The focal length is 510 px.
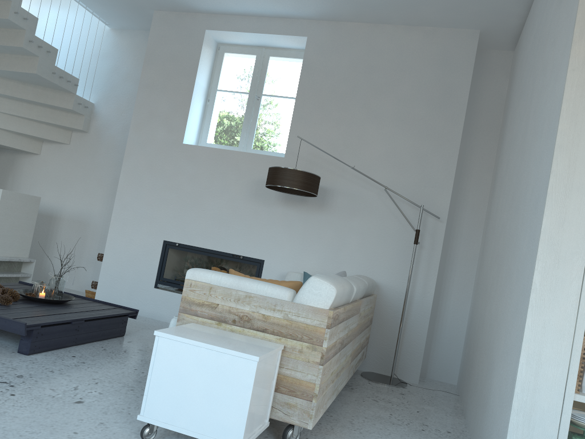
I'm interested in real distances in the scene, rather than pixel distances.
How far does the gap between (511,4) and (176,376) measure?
3843 mm

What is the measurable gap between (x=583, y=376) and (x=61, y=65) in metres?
6.54

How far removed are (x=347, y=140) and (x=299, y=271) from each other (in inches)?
52.2

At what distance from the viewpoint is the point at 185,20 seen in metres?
5.40

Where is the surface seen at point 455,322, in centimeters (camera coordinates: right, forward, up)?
(154, 478, -91)

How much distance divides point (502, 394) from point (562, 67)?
1539mm

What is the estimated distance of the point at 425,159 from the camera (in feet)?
15.1

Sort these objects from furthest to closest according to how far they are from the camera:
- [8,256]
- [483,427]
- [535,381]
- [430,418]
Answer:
[8,256] → [430,418] → [483,427] → [535,381]

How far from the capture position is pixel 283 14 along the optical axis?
16.5 feet

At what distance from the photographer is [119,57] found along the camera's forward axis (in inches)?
244

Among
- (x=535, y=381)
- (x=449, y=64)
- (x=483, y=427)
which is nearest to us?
(x=535, y=381)

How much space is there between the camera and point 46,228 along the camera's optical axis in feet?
20.5

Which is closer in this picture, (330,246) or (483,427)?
(483,427)

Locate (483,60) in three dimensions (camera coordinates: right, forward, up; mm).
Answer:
(1866, 4947, 1611)

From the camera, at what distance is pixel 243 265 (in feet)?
16.4

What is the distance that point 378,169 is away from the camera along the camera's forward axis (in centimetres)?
472

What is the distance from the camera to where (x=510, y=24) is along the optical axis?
4413mm

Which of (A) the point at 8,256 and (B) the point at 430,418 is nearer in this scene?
(B) the point at 430,418

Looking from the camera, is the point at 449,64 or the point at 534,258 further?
the point at 449,64

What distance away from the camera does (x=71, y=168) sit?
6226 mm

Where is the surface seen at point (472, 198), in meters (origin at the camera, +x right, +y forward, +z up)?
(1.72, 4.85, 0.26)

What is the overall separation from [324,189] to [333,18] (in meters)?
1.67

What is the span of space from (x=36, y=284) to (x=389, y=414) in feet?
9.32
